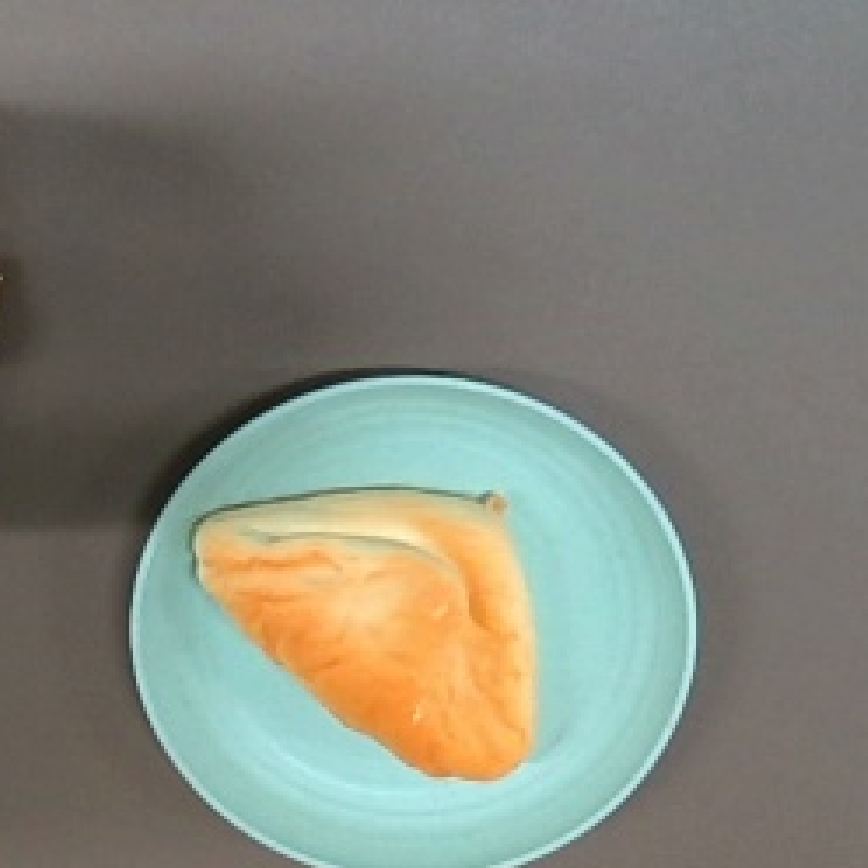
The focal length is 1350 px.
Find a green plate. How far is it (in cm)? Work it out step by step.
Location: (309, 785)
Opposite edges: (131, 628), (694, 628)
Apparent span = 694 − 131 = 563 px
Real span ≈ 20.1 cm
Distance = focal length × real span / apparent span = 1350 × 20.1 / 563 = 48.2 cm
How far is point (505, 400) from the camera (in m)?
0.453
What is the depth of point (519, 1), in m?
0.423
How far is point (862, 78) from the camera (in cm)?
42.4
